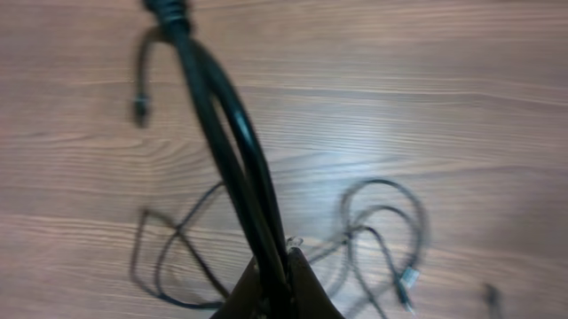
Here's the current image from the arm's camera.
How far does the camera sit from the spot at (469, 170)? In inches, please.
15.9 in
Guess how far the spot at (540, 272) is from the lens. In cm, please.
38.2 cm
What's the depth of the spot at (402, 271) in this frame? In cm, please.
38.9 cm
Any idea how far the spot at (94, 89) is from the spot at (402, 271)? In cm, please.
52.4 cm
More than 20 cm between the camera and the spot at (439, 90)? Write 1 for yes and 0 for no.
1
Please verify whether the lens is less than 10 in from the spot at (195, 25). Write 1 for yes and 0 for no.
0
